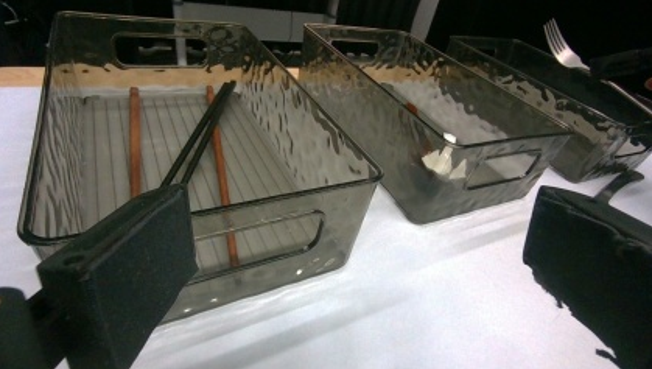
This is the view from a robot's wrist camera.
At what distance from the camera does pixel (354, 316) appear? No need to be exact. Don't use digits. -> Twenty centimetres.
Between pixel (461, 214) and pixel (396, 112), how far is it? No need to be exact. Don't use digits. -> Eleven centimetres.
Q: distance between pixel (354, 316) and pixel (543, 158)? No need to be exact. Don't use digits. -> Twenty-two centimetres.
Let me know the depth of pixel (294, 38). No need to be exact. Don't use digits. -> One hundred seventy-two centimetres.
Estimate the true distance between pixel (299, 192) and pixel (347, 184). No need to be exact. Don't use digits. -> Three centimetres.
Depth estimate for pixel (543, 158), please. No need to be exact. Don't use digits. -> Twenty-nine centimetres.
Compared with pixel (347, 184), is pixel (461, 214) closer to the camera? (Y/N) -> N.
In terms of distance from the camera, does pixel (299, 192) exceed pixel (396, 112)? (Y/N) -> N.
